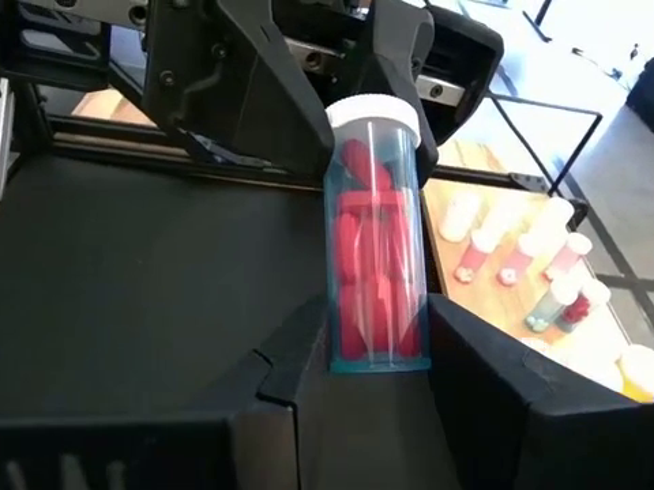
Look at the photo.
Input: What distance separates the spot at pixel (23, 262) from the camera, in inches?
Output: 19.2 in.
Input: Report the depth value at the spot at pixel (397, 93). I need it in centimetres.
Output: 13.7 cm.
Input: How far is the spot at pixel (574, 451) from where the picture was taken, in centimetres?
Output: 4.7 cm.
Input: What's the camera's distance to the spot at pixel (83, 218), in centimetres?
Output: 54.4 cm.
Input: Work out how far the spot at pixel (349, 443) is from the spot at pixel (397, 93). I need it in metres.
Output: 0.350 m.
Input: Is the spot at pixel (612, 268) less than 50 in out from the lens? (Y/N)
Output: N.
